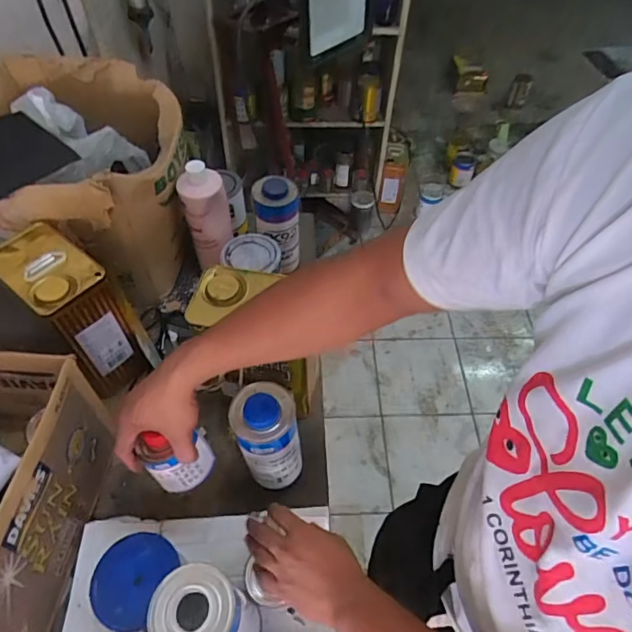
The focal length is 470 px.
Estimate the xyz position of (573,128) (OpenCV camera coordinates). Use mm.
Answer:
(142, -103, 260)

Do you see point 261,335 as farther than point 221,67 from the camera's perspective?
No

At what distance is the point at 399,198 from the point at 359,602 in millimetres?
1846

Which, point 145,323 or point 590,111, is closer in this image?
point 590,111

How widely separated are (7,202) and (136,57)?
0.740m

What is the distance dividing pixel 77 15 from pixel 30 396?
2.657ft

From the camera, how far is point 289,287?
47.6cm

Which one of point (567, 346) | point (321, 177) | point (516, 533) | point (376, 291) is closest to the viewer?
point (567, 346)

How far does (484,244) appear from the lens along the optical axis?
32.9 cm

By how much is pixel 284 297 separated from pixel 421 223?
159 millimetres

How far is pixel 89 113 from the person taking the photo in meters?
0.938

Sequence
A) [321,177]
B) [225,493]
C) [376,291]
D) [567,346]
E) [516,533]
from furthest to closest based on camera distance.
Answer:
[321,177] > [225,493] > [376,291] > [516,533] > [567,346]

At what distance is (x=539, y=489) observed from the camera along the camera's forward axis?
330 mm

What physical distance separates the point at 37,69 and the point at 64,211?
0.372m

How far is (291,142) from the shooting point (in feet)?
6.197

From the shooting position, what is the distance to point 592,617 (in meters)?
0.301

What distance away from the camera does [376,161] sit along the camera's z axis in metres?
1.929

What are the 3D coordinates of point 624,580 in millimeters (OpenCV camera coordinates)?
(184, 158, 282)

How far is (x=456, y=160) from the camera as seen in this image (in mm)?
2278

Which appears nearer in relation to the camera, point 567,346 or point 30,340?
point 567,346

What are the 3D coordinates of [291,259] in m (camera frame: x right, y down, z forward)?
(-0.048, -0.111, 0.935)

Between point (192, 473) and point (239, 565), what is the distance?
7.15 inches

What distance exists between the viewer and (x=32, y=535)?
1.845ft
